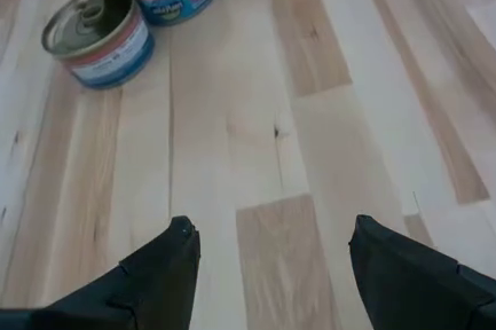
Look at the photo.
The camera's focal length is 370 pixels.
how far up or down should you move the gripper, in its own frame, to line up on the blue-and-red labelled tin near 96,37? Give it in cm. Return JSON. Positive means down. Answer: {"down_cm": -5.6}
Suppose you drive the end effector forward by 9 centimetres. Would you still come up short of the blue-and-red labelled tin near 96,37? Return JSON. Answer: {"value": true}
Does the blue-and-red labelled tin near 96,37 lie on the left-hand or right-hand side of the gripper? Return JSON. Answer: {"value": "left"}
